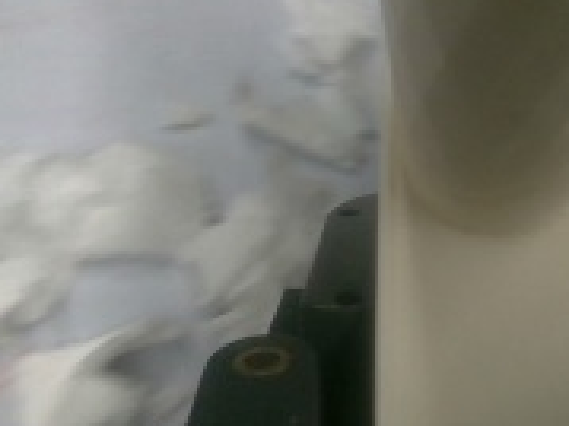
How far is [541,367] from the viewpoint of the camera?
0.07m

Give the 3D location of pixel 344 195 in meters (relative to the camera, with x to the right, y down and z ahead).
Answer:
(0.014, -0.004, 0.154)

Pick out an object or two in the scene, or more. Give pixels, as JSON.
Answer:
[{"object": "brush", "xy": [510, 112]}]

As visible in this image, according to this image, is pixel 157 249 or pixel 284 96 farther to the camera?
pixel 284 96

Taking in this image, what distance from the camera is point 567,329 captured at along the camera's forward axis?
7.4 cm

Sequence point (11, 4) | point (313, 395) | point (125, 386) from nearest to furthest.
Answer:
point (313, 395)
point (125, 386)
point (11, 4)

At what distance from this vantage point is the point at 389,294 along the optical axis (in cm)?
8.1

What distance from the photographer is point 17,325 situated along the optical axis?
0.425 feet

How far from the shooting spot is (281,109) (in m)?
0.16

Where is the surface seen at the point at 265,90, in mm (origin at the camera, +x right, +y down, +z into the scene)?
(-4, -27, 160)

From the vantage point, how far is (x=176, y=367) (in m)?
0.13

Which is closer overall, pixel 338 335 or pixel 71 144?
pixel 338 335

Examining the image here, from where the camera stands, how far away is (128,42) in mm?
157

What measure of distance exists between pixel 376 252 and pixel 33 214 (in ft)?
0.24

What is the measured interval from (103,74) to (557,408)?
11.7 cm

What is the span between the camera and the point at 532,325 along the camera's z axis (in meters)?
0.07

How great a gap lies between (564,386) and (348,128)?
10.0 centimetres
